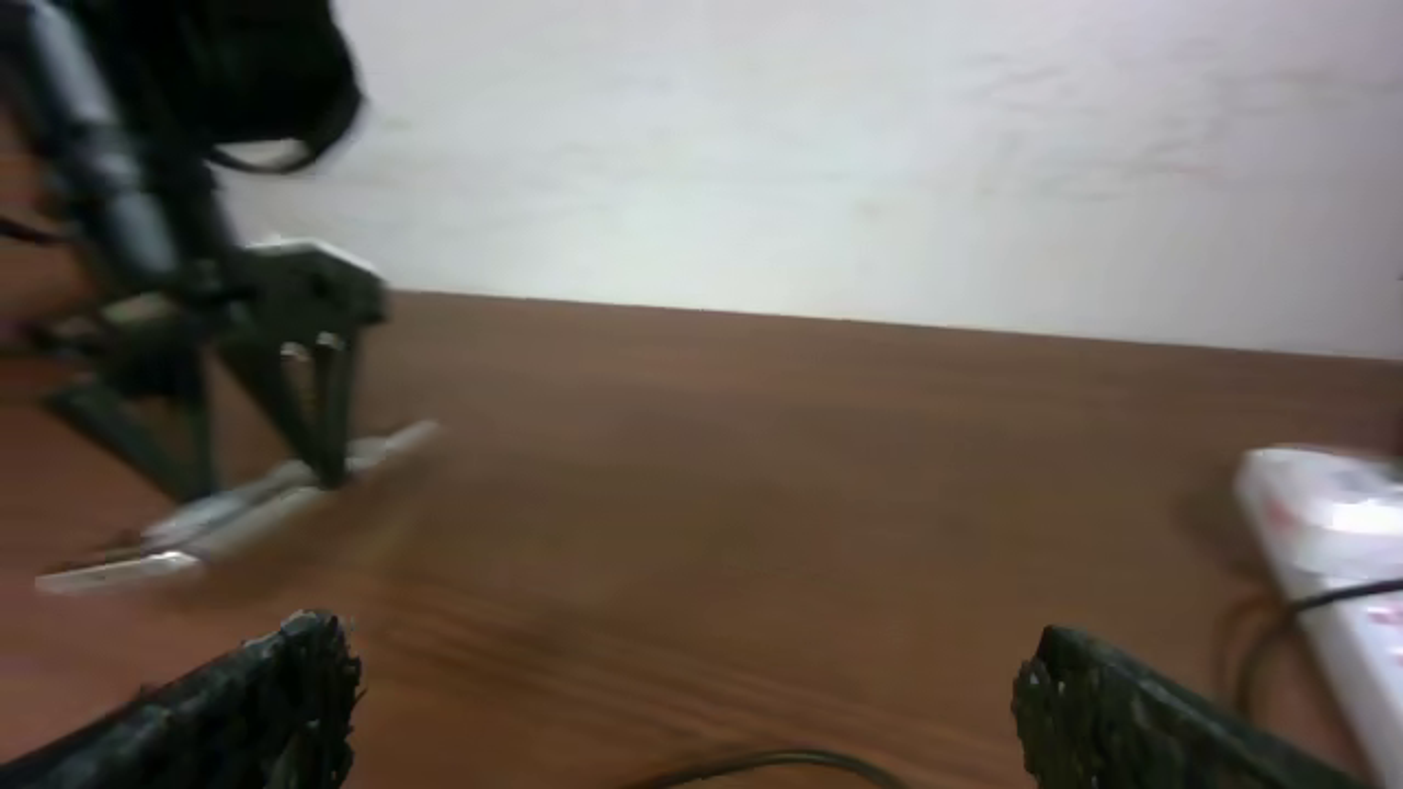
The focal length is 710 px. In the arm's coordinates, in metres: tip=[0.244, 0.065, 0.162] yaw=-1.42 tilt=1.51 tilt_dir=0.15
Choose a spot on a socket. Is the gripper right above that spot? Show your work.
Socket: at (1327, 527)
Going straight down, the gripper lands: below the picture
Gap right in the picture ≈ 0.246 m
Gap up in the picture ≈ 0.162 m
Picture right, in the arm's axes = (cos(yaw), sin(yaw)) = (cos(-1.42), sin(-1.42)) = (0.150, -0.989)
Picture up, in the arm's axes = (-sin(yaw), cos(yaw)) = (0.989, 0.150)
Move = gap right * picture right + gap up * picture up = 0.246 * (0.150, -0.989) + 0.162 * (0.989, 0.150) = (0.197, -0.219) m
Goal = tip + move = (0.244, 0.065) + (0.197, -0.219) = (0.441, -0.154) m
Length of the move = sqrt(0.197^2 + (-0.219)^2) = 0.295 m
Lined up (within 0.02 m)? 0.295 >= 0.02, so no
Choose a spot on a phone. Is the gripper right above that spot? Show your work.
Phone: at (242, 509)
Going straight down, the gripper lands: below the picture
Gap right in the picture ≈ -0.189 m
Gap up in the picture ≈ 0.156 m
Picture right, in the arm's axes = (cos(yaw), sin(yaw)) = (cos(-1.42), sin(-1.42)) = (0.150, -0.989)
Picture up, in the arm's axes = (-sin(yaw), cos(yaw)) = (0.989, 0.150)
Move = gap right * picture right + gap up * picture up = -0.189 * (0.150, -0.989) + 0.156 * (0.989, 0.150) = (0.126, 0.210) m
Goal = tip + move = (0.244, 0.065) + (0.126, 0.210) = (0.370, 0.275) m
Length of the move = sqrt(0.126^2 + 0.210^2) = 0.245 m
Lined up (within 0.02 m)? 0.245 >= 0.02, so no
